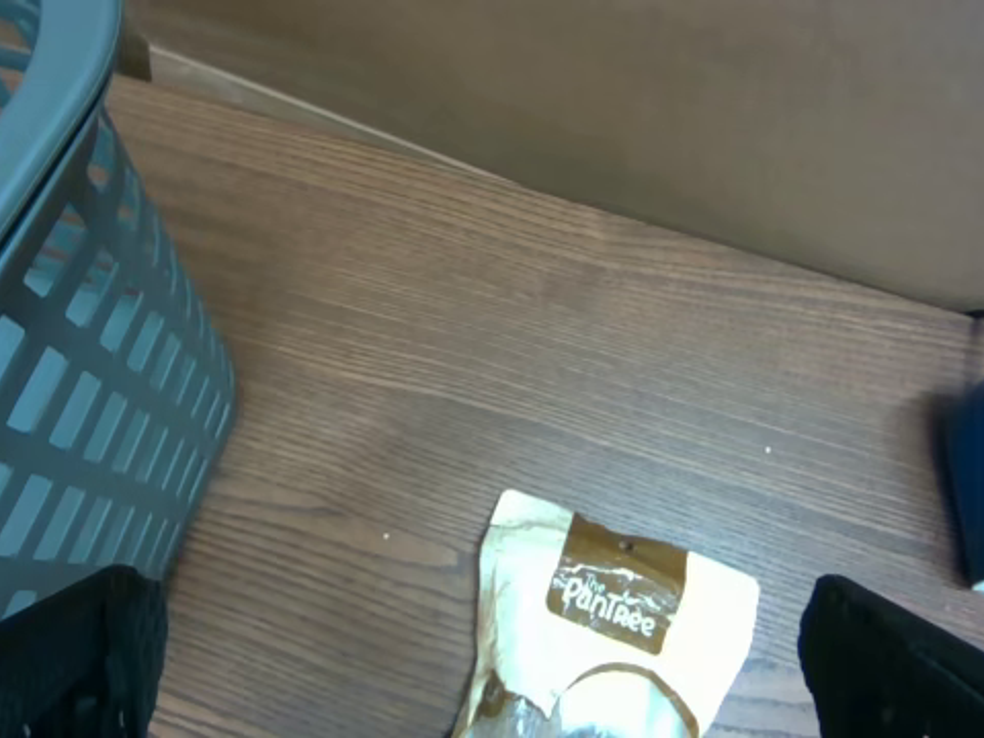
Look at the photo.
[request] The basket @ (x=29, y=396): left or right of the hand? Answer in JSON.
[reply] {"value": "left"}
[request] What movement along the gripper's own three axes takes its tips to the brown snack bag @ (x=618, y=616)? [inches] Answer in JSON. Positive means right and up and forward.
[reply] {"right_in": 3.0, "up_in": -8.0, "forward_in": 7.6}
[request] How far in front of the tool tip does the basket sit along the tool axis, ignoring sideways offset? [inches] Answer in JSON.
[reply] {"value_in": 3.9}
